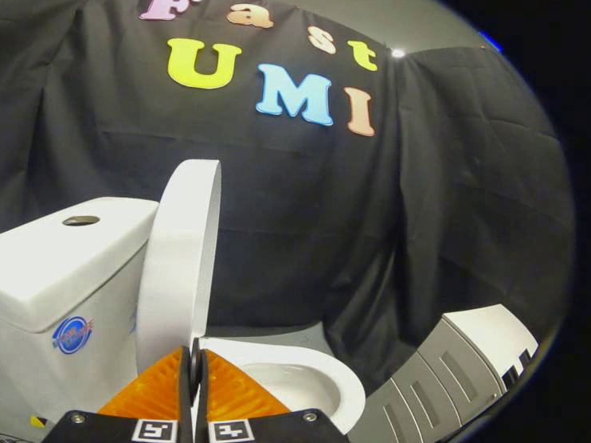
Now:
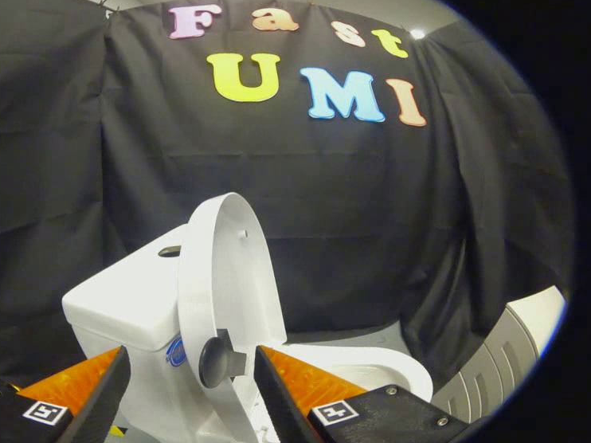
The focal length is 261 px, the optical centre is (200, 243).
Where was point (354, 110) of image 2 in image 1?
[303, 110]
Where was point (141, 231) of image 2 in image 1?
[60, 204]
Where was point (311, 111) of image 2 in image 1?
[259, 106]
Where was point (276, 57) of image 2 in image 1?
[238, 50]
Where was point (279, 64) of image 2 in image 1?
[239, 56]
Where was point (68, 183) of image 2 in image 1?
out of view
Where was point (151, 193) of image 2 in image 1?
[78, 167]
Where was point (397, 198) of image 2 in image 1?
[330, 201]
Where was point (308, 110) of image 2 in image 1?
[256, 104]
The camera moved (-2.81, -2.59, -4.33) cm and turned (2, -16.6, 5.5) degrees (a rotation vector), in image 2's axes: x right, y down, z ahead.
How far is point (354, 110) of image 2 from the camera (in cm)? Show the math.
Same point in image 1: (303, 110)
Lens distortion: too large to triangulate
Depth by eye ≈ 87.0 cm
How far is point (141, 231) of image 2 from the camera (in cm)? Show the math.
Same point in image 1: (60, 204)
Lens distortion: too large to triangulate
Depth by eye ≈ 113.5 cm
